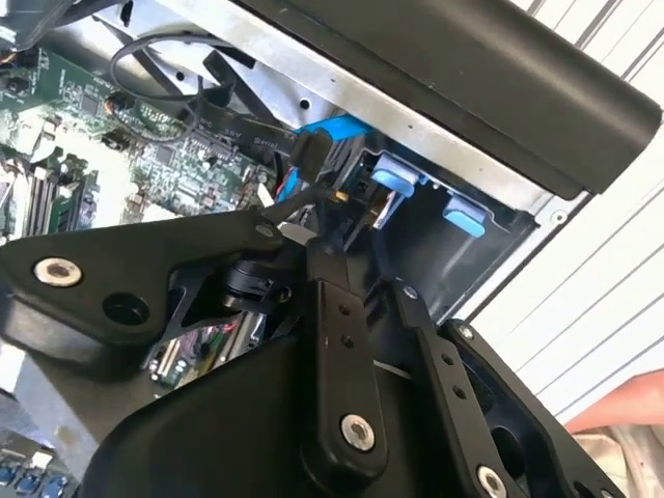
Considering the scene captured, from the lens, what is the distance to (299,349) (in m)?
0.09

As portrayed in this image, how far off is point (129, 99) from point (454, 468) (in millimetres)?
308

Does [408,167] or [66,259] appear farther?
[408,167]

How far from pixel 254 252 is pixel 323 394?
45 mm

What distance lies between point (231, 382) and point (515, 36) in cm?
12.3

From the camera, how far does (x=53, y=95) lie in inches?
11.58

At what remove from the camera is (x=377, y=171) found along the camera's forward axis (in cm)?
15.1

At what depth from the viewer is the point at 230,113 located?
116 millimetres

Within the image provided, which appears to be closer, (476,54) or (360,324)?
(360,324)

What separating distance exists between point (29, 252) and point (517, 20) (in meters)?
0.14

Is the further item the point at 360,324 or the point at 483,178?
the point at 483,178

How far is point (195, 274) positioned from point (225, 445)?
0.131 ft

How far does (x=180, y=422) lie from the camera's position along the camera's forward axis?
6.3cm

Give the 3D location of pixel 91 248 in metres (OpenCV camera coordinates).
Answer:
(-0.045, 0.000, 0.077)

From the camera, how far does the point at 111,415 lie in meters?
0.06

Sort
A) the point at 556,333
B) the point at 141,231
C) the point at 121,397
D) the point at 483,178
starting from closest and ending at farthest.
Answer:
1. the point at 121,397
2. the point at 141,231
3. the point at 483,178
4. the point at 556,333

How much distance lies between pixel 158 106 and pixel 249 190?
88 millimetres

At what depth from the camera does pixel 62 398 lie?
0.06 metres

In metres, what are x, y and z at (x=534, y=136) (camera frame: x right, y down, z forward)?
(0.065, -0.035, 0.129)

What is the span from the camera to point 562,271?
0.34 m

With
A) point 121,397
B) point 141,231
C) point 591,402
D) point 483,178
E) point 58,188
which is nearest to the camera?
point 121,397

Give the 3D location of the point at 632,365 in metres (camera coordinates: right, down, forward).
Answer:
(0.285, 0.112, 0.384)

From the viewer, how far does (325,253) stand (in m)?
0.12
